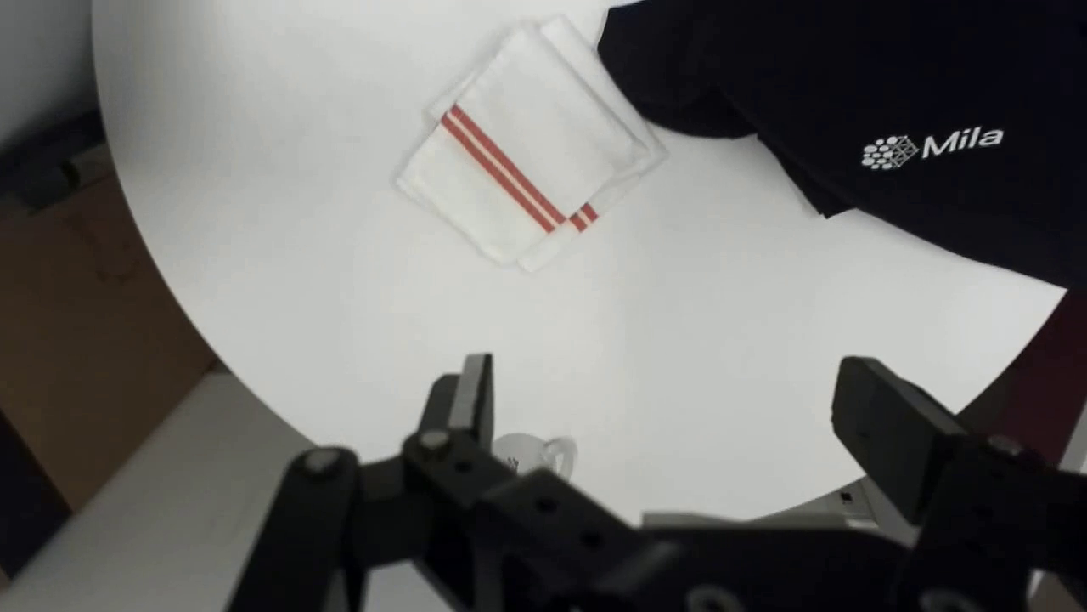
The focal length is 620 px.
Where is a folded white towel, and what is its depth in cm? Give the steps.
Location: (544, 127)
Opposite edges: (447, 222), (606, 75)
Size in pixels = √((606 − 447)² + (222 − 75)²) = 217 px
Actual size ≈ 18.6 cm
Distance from the camera = focal length × actual size / size in pixels = 620 × 18.6 / 217 = 53.1 cm
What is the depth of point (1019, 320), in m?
0.572
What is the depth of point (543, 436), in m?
0.722
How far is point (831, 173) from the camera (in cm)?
49.7
